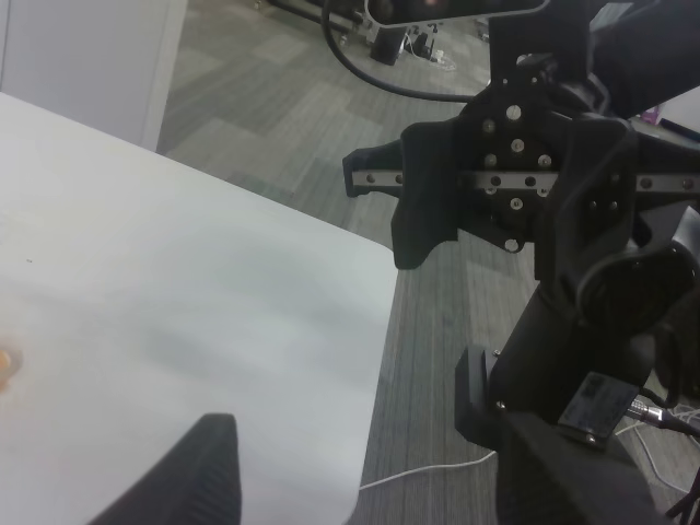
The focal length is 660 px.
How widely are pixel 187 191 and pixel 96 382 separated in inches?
11.58

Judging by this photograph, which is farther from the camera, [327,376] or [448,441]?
[448,441]

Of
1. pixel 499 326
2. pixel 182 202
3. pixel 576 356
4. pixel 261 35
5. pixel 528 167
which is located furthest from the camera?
pixel 261 35

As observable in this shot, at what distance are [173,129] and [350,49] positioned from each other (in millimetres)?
2498

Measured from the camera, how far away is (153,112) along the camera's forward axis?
4.930ft

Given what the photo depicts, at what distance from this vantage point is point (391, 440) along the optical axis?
4.812 ft

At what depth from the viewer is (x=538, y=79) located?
302 millimetres

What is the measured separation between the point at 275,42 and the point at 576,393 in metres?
3.873

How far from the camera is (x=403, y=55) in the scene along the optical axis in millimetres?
5019

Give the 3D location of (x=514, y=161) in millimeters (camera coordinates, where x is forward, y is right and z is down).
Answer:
(310, 77, -46)

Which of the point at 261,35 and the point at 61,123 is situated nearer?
the point at 61,123

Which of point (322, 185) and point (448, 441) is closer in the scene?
point (448, 441)

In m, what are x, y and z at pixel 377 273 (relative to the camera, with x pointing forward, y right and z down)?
(0.672, 0.030, 0.014)

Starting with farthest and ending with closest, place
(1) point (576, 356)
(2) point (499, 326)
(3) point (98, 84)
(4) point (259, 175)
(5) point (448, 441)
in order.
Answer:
(4) point (259, 175), (2) point (499, 326), (5) point (448, 441), (3) point (98, 84), (1) point (576, 356)

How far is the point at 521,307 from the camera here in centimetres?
219.6

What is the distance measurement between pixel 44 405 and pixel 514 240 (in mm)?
287

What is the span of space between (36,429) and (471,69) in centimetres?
548.4

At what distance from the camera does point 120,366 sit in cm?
44.4

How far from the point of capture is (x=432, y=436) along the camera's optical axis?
1.519m

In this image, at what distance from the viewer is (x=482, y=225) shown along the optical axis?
0.322 meters

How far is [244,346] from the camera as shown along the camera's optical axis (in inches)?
19.90

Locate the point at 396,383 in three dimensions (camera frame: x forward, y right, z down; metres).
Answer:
(1.638, 0.118, 0.304)

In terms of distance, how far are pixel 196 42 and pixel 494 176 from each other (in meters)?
3.462
